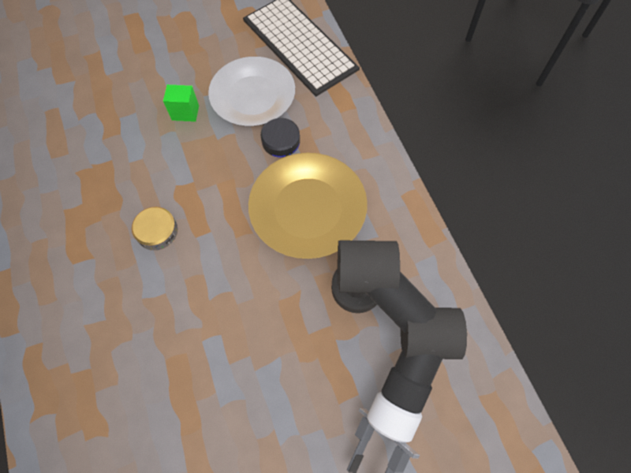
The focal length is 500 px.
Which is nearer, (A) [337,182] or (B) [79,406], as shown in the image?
(B) [79,406]

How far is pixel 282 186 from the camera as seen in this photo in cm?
105.0

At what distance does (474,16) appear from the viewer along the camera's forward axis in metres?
2.151

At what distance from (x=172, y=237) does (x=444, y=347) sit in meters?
0.575

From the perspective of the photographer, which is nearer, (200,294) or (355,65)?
(200,294)

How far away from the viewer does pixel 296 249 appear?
0.980 metres

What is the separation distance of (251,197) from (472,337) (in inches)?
20.12

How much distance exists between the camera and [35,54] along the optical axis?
1.212 m

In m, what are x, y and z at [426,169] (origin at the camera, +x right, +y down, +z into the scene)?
(0.449, -0.273, 2.011)

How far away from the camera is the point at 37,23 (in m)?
1.254

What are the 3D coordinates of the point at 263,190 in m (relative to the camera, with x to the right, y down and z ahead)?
(-0.108, -0.096, 1.036)

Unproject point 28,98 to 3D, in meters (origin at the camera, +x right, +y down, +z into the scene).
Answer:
(-0.669, -0.321, 1.159)

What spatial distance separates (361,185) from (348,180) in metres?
0.033

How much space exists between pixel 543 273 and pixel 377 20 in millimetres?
1374

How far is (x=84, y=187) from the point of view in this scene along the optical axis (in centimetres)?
106.2

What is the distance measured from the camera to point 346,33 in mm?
2307

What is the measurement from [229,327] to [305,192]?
1.044ft

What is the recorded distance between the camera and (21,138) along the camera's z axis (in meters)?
1.115

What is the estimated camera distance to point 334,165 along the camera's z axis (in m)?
1.053

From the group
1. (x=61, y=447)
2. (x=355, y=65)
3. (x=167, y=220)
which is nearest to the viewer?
(x=61, y=447)

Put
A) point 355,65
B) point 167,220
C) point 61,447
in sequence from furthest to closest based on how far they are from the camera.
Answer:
1. point 355,65
2. point 167,220
3. point 61,447

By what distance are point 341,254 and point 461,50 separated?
190.5cm
